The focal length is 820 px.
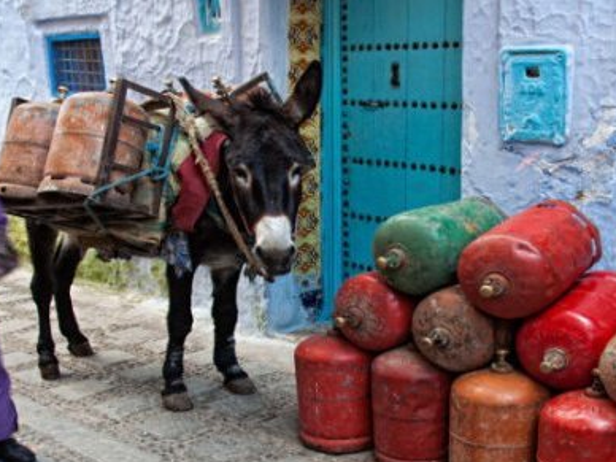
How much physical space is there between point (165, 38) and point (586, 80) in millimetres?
3513

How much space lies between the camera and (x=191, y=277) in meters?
4.67

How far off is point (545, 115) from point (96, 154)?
232 centimetres

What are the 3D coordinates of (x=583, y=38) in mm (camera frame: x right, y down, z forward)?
(1395, -975, 4113)

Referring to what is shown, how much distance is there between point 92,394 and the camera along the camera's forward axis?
5.03 m

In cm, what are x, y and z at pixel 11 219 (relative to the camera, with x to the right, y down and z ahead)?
(-303, -11, 882)

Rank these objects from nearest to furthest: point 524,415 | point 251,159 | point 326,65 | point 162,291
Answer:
point 524,415
point 251,159
point 326,65
point 162,291

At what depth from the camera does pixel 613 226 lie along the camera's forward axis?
13.6 ft

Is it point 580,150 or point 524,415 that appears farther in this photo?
point 580,150

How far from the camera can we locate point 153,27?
6.60m

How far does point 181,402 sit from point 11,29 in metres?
5.08

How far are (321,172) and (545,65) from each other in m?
2.17

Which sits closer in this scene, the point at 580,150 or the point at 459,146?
the point at 580,150

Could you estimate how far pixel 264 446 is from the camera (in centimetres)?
414

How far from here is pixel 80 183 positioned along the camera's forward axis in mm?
4198

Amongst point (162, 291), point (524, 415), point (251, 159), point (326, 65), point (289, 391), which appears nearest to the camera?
point (524, 415)

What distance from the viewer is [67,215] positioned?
4.50 m

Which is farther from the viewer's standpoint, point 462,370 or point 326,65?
point 326,65

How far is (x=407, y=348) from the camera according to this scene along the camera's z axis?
370cm

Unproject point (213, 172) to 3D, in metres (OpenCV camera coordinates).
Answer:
(-0.48, -0.30, 4.31)

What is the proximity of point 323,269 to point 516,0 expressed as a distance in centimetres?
261

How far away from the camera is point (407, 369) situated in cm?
359

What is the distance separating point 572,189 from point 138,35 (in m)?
3.92
